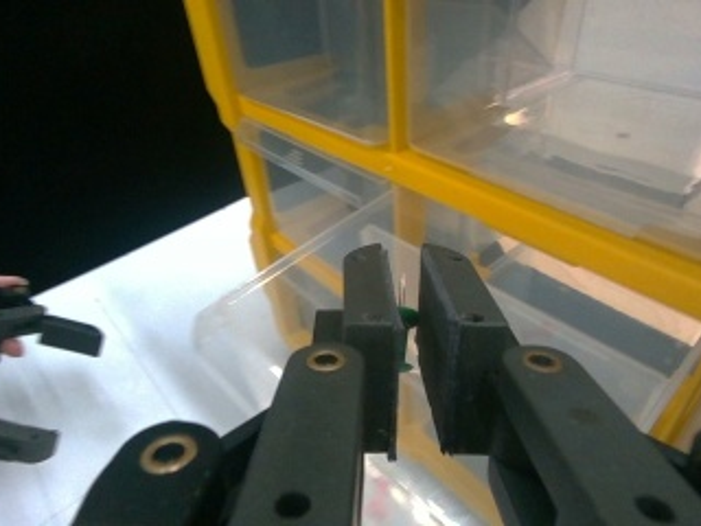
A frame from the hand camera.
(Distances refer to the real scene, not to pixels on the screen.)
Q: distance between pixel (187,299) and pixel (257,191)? 20.2 centimeters
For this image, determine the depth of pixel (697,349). 12.7 centimeters
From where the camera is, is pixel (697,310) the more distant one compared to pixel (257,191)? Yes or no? no
